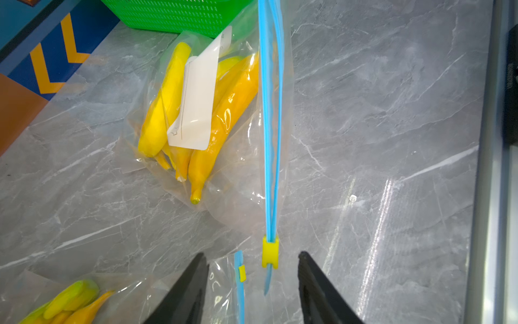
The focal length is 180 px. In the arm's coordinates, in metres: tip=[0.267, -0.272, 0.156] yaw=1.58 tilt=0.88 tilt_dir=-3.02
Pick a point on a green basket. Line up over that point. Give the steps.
Green basket: pixel (204, 17)
Spot straight below the gripper: (270, 249)
Offset right in the image ≈ -0.096 m
Offset up in the image ≈ 0.341 m
Image right, in the arm's axes = (cos(yaw), sin(yaw)) = (cos(1.58), sin(1.58)) = (-0.009, 1.000)
Image up, in the arm's axes = (-sin(yaw), cos(yaw)) = (-1.000, -0.009)
Move = offset right × image right + offset up × image up = -0.096 × (-0.009, 1.000) + 0.341 × (-1.000, -0.009) = (-0.340, -0.099) m
New position = tip + move = (0.267, -0.272) + (-0.340, -0.099) = (-0.073, -0.371) m
Length of the move = √((-0.340)² + (-0.099)²) = 0.354 m
Lined up before the move (within 0.02 m)? 0.354 ≥ 0.02, so no
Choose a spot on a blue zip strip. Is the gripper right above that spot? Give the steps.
Blue zip strip: pixel (238, 255)
Spot straight below the gripper: (270, 249)
Offset right in the image ≈ -0.040 m
Offset up in the image ≈ -0.007 m
Image right, in the arm's axes = (cos(yaw), sin(yaw)) = (cos(1.58), sin(1.58)) = (-0.009, 1.000)
Image up, in the arm's axes = (-sin(yaw), cos(yaw)) = (-1.000, -0.009)
Move = offset right × image right + offset up × image up = -0.040 × (-0.009, 1.000) + (-0.007) × (-1.000, -0.009) = (0.007, -0.040) m
New position = tip + move = (0.267, -0.272) + (0.007, -0.040) = (0.274, -0.312) m
Length of the move = √(0.007² + (-0.040)²) = 0.041 m
Lined up (within 0.02 m)? 0.041 ≥ 0.02, so no
